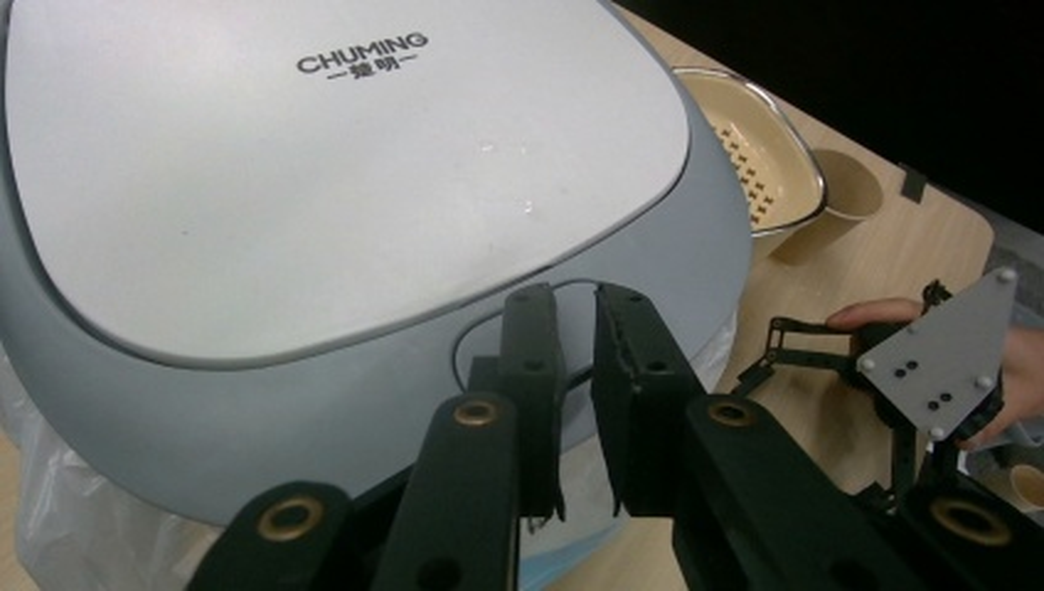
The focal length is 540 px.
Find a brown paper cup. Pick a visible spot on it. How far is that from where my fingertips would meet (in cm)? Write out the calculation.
Where the fingertips would meet: at (570, 326), depth ≈ 11.2 cm
Brown paper cup: at (853, 188), depth ≈ 43.8 cm
Ahead = object depth - fingertip depth = 43.8 - 11.2 = 32.6 cm
Right of the fingertips ≈ 26.6 cm
Down from the fingertips ≈ -9.5 cm
Straight-line distance = sqrt(ahead^2 + right^2 + down^2) = sqrt(32.6^2 + 26.6^2 + (-9.5)^2) = 43.1 cm
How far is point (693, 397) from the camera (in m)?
0.074
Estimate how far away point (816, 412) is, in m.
0.397
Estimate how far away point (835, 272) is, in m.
0.474
